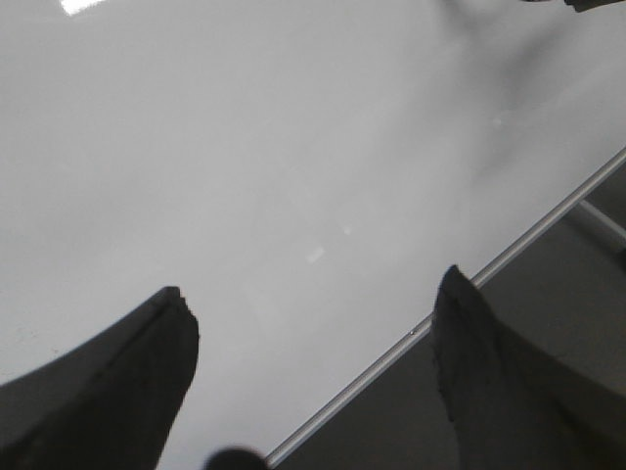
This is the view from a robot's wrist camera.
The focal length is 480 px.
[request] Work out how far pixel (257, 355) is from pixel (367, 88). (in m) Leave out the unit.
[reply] 0.242
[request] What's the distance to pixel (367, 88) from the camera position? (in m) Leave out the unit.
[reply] 0.381
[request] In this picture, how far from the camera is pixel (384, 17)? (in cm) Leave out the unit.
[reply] 36.8
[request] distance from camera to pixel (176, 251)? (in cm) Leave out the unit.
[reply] 35.2
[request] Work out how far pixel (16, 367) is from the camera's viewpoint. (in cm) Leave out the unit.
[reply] 32.4
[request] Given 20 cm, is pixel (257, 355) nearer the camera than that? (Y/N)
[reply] N
